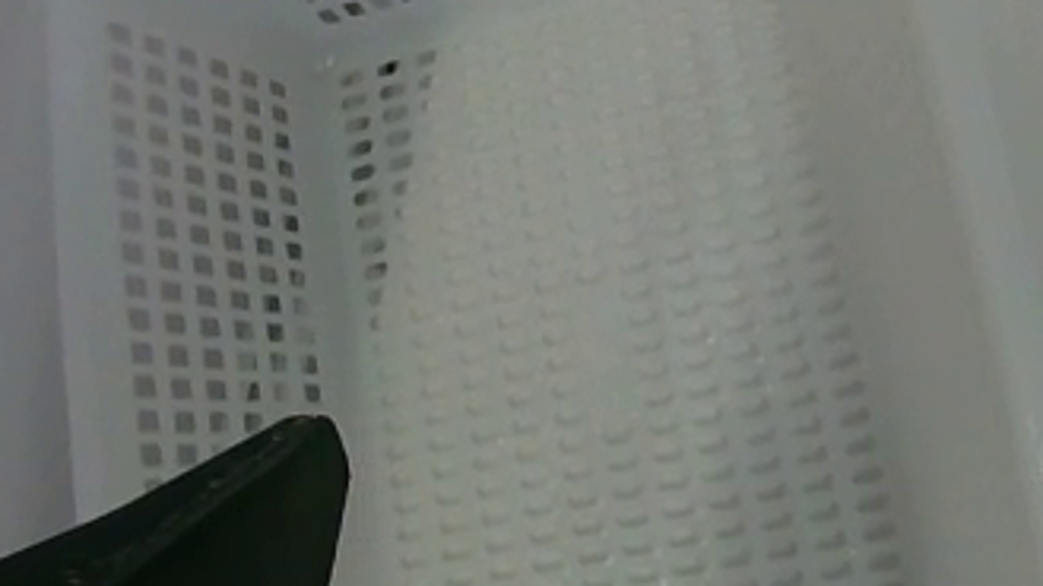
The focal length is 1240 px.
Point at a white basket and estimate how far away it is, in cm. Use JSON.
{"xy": [635, 378], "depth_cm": 42.7}
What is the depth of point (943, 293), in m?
0.342
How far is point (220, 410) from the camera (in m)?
0.392
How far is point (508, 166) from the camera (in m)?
0.450
